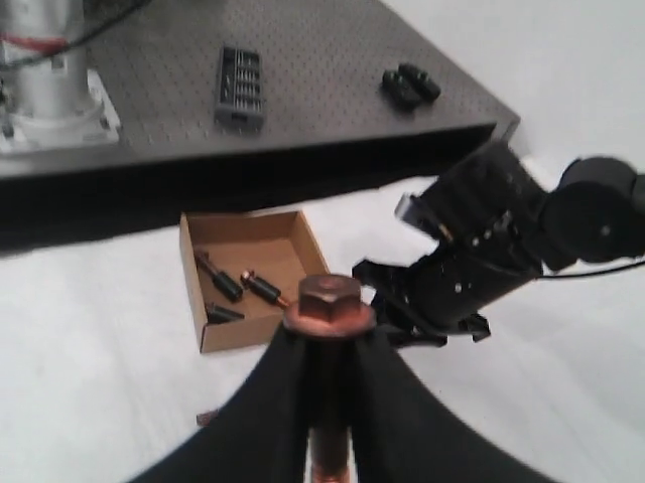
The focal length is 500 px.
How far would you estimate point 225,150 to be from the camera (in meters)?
0.66

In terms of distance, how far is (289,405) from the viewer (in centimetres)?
8.0

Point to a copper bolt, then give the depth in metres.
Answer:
(328, 304), 0.098 metres

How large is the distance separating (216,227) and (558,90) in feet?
2.18

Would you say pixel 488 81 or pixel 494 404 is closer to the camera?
pixel 494 404

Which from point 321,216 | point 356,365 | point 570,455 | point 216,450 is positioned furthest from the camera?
point 321,216

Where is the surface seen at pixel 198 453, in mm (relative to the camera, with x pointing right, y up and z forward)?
(-16, -31, 66)

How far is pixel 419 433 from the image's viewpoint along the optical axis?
7.1 cm

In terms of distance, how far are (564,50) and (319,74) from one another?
1.383 feet

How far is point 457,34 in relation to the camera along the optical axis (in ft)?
3.48

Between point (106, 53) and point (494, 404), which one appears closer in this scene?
point (494, 404)

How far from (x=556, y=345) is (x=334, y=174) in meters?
0.39

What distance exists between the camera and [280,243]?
637mm

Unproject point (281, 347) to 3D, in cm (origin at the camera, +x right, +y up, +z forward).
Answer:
(-0.8, -2.5, 9.9)

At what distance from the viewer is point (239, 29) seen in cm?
91.4

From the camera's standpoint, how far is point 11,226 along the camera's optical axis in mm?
564

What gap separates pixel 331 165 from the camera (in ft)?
2.53

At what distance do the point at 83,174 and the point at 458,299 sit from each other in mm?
435
